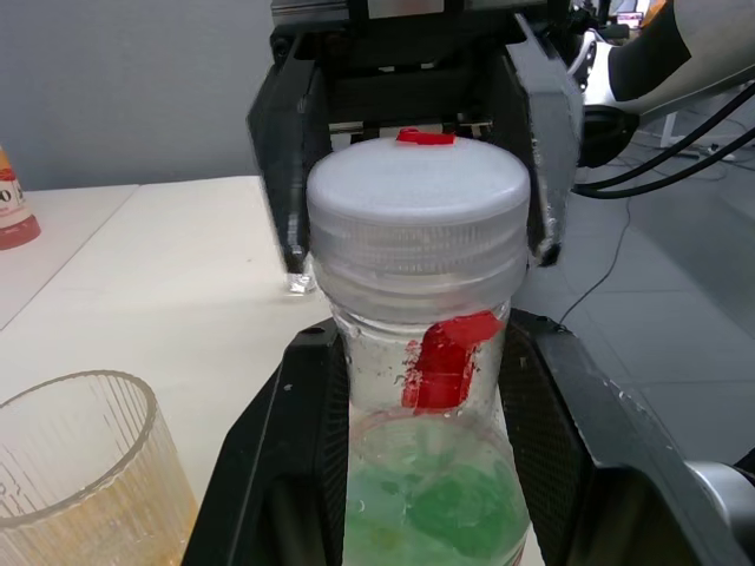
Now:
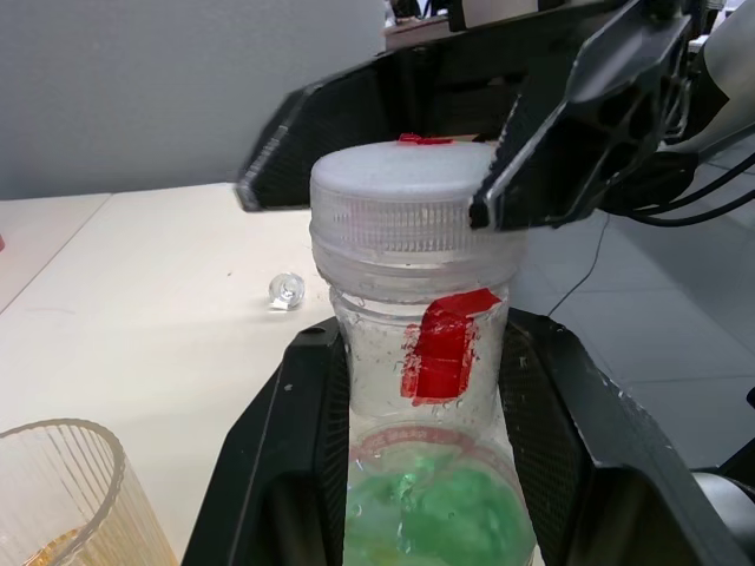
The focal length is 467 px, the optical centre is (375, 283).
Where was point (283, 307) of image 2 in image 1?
[300, 290]
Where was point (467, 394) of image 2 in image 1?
moved
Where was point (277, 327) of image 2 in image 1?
[294, 308]
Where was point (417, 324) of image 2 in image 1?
moved
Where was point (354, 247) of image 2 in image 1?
moved
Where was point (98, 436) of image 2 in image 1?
[134, 387]
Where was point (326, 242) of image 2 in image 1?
moved
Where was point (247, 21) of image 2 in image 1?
[269, 20]
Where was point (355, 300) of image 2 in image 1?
moved
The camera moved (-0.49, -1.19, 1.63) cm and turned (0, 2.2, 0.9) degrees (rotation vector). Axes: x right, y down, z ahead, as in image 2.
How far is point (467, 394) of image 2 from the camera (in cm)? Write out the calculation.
Match in image 1: it moved, so can't triangulate
Estimated depth ≈ 8.5 cm
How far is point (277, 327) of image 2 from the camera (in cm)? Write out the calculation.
Match in image 1: (294, 308)
Lens distortion: small
Without the rotation = (294, 308) rotated by (0, -2.2, -0.9) degrees = (276, 310)
Disparity in y = 310 - 327 = -17 px
Pixels from centre = 310 - 283 = 27 px
Depth = (focal length * move down - pixels from centre * move ahead) / disparity = (467 * (-1.19) - 27 * 1.63) / (-17) = (-555.73 - 44.01) / (-17) = -599.74 / (-17) = 35.3 cm
